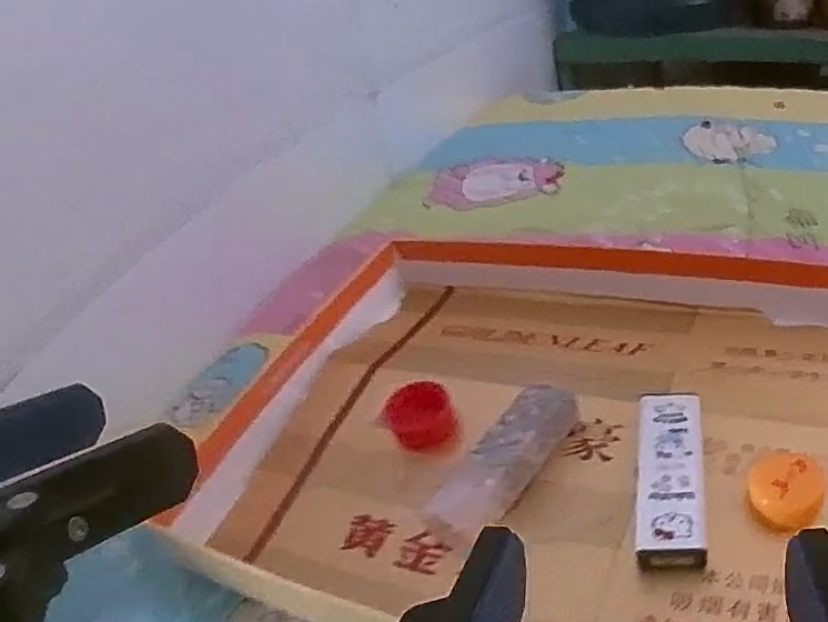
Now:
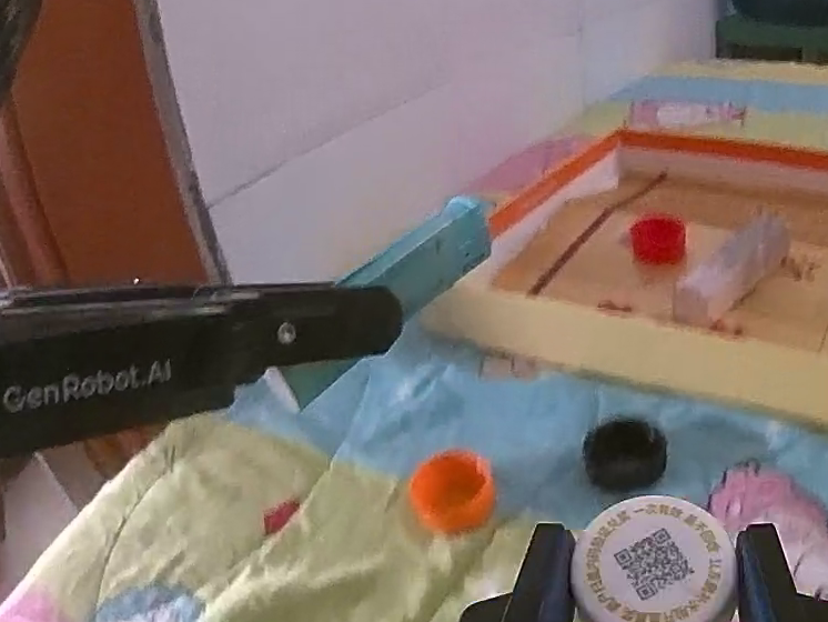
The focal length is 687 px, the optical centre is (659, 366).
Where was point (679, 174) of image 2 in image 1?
[470, 288]
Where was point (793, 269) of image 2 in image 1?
[583, 443]
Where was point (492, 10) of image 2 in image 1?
[251, 104]
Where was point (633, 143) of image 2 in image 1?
[413, 255]
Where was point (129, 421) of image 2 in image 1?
on the gripper
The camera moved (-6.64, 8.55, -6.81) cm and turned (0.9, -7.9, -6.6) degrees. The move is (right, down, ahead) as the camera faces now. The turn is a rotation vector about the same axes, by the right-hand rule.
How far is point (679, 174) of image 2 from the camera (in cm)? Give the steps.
Same point in image 1: (470, 288)
Lens distortion: small
With the camera's turn undone = (470, 288) rotated by (-0.9, 7.9, 6.6) degrees = (578, 286)
Parallax in y = 286 - 174 = 112 px
Pixels from centre = 286 - 366 = -80 px
Depth = (focal length * move down - pixels from centre * move ahead) / parallax = (687 * 8.55 - (-80) * (-6.81)) / 112 = (5873.85 - 544.8) / 112 = 5329.05 / 112 = 47.6 cm
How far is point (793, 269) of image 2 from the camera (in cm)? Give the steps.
Same point in image 1: (583, 443)
Lens distortion: small
With the camera's turn undone = (583, 443) rotated by (-0.9, 7.9, 6.6) degrees = (669, 450)
Parallax in y = 450 - 269 = 181 px
Pixels from centre = 450 - 366 = 84 px
Depth = (focal length * move down - pixels from centre * move ahead) / parallax = (687 * 8.55 - 84 * (-6.81)) / 181 = (5873.85 - (-572.04)) / 181 = 6445.89 / 181 = 35.6 cm
